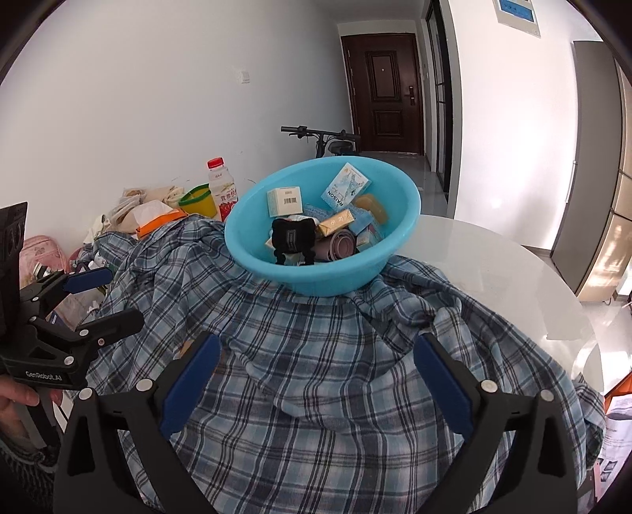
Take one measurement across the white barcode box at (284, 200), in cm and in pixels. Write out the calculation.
True size ~ 6.3 cm
Edge pixels: (267, 203), (301, 199)
Size in pixels = sqrt((301 - 267)**2 + (203 - 199)**2) = 34 px
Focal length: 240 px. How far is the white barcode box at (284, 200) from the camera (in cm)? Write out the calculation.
Depth = focal length * true size / size in pixels = 240 * 6.3 / 34 = 44.5 cm
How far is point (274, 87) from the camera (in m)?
1.421
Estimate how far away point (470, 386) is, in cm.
6.4
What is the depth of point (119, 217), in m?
0.574
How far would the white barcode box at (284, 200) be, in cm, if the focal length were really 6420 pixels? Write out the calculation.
Depth = focal length * true size / size in pixels = 6420 * 6.3 / 34 = 1189.6 cm
